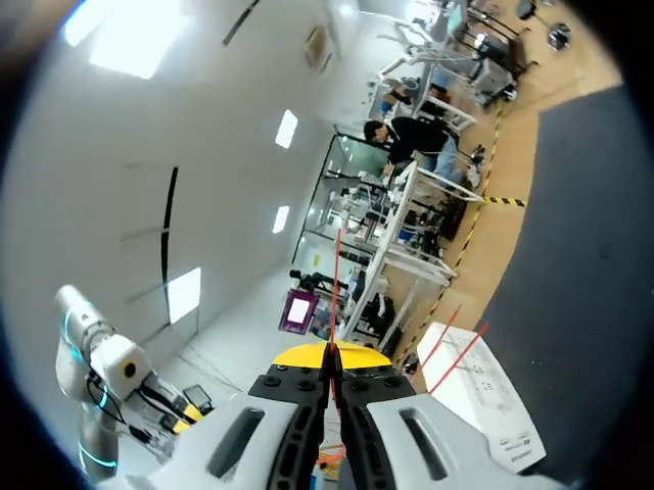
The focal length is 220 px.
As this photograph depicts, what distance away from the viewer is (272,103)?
7.887 feet

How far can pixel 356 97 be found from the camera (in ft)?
11.990

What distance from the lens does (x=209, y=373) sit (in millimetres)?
2125

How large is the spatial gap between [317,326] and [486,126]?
3.104 metres

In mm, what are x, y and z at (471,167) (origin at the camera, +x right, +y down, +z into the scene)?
(1402, -826, 1730)

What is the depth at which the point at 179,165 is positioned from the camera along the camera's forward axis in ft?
4.812

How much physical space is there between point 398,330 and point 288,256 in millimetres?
4359

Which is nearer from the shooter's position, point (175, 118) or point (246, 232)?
point (175, 118)

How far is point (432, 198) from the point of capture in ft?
10.024

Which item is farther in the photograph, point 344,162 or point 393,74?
point 344,162

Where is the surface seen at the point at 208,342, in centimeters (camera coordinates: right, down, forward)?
(-183.5, 137.9, 260.9)

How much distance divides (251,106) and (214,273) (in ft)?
7.631

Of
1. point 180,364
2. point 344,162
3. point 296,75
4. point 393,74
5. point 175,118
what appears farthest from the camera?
point 344,162

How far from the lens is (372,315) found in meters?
3.097

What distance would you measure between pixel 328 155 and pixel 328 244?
2551 mm

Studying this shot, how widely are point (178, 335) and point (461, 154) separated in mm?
4202

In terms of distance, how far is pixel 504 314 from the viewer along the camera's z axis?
0.260m

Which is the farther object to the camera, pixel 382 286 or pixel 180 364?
pixel 382 286

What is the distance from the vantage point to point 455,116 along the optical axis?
2.362 meters

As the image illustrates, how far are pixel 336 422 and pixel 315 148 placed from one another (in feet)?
17.570

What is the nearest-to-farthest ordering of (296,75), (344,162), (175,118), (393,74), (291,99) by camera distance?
(175,118)
(296,75)
(291,99)
(393,74)
(344,162)

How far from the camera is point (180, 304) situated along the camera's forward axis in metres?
2.084

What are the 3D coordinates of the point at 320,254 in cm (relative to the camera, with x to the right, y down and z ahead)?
(-34.8, 14.1, 618.5)
